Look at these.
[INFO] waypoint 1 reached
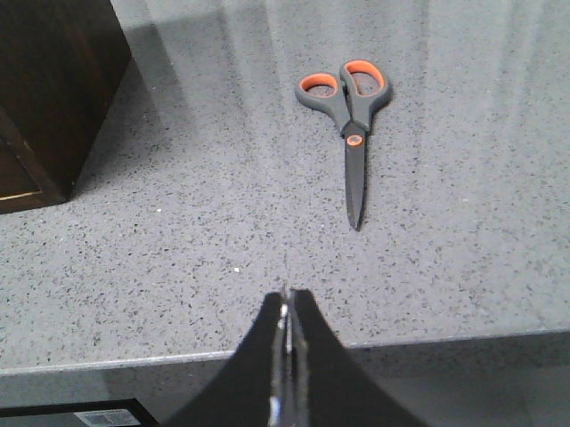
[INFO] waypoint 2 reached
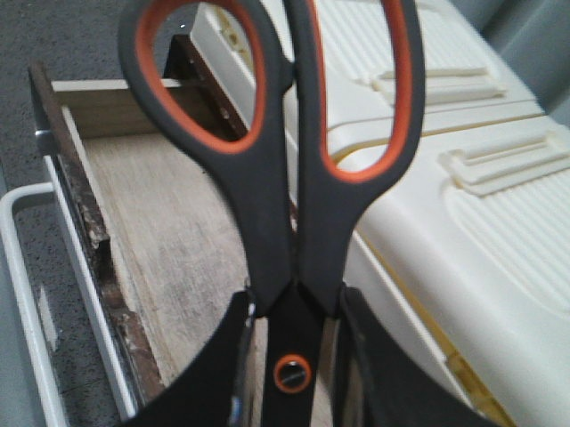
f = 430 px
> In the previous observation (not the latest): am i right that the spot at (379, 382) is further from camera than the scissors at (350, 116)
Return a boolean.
False
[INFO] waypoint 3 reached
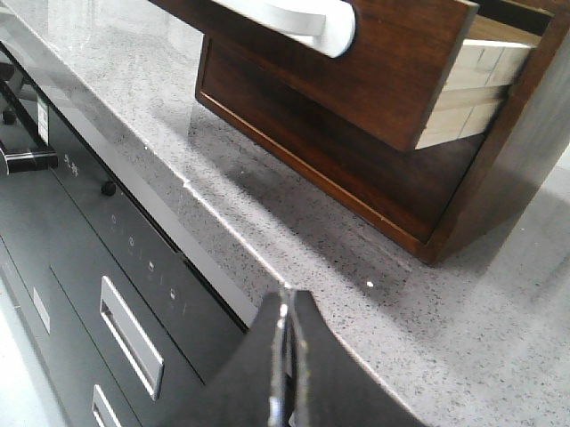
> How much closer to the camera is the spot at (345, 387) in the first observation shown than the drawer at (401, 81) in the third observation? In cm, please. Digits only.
16.1
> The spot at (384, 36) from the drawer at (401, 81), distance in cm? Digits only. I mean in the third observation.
2.6
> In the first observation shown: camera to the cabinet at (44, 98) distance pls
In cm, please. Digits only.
32.0
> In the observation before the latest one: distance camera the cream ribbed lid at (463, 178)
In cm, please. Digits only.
22.7
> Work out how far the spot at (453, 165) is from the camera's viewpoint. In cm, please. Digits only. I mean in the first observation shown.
29.8
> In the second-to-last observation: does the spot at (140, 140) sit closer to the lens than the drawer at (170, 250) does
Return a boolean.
False
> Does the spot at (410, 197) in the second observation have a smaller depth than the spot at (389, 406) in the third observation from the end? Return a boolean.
False
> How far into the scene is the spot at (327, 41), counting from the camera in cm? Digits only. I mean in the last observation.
25.3
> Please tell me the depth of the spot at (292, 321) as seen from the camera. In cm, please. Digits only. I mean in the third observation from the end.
9.6
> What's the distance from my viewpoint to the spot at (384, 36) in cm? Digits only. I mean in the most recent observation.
23.3
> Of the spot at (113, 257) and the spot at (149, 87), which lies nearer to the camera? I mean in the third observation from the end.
spot at (113, 257)
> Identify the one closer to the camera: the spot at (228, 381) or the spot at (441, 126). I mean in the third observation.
spot at (228, 381)
